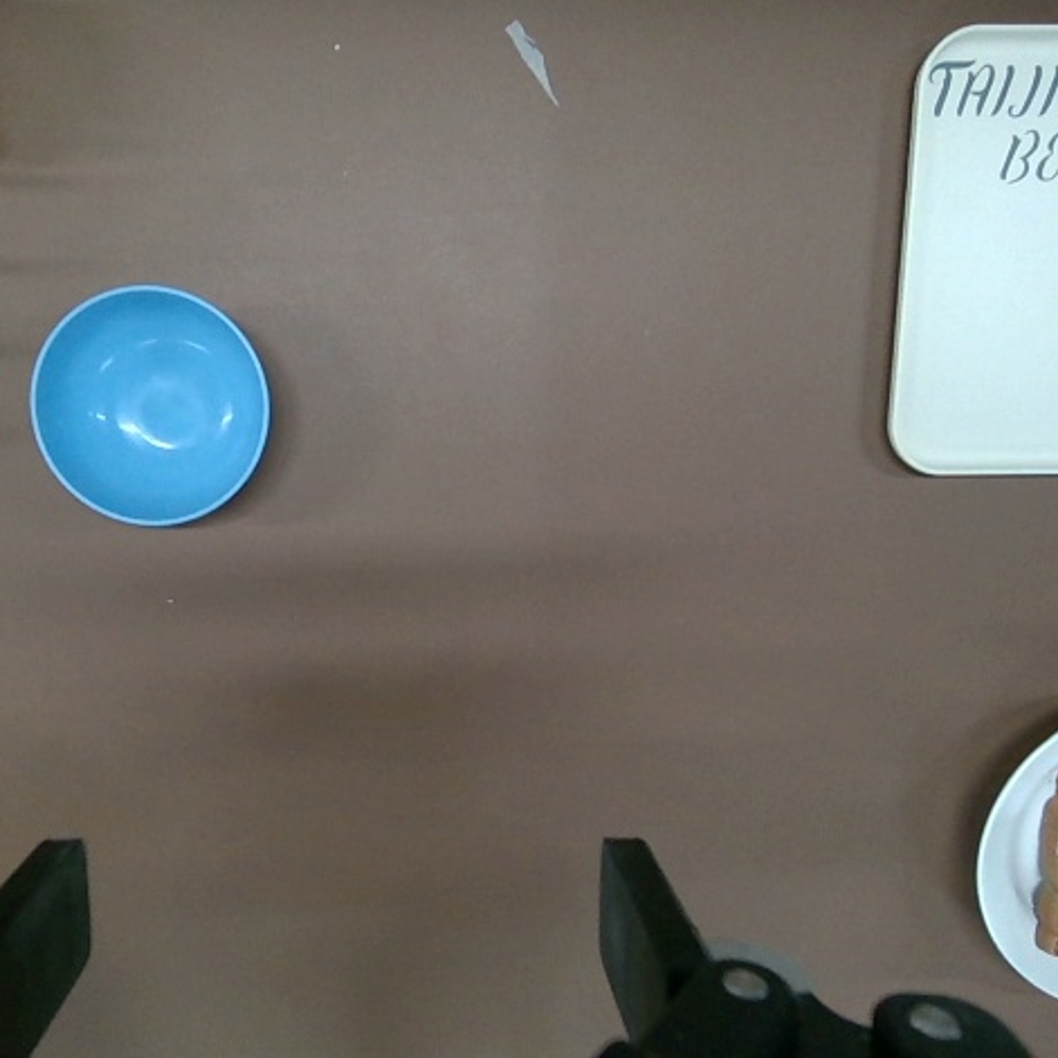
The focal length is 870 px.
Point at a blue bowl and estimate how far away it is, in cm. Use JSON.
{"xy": [149, 385], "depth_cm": 53.0}
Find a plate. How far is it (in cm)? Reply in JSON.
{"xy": [1002, 378], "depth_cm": 54.9}
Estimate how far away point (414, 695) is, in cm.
57.5
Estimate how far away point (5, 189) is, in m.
0.526
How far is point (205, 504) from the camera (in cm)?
51.7
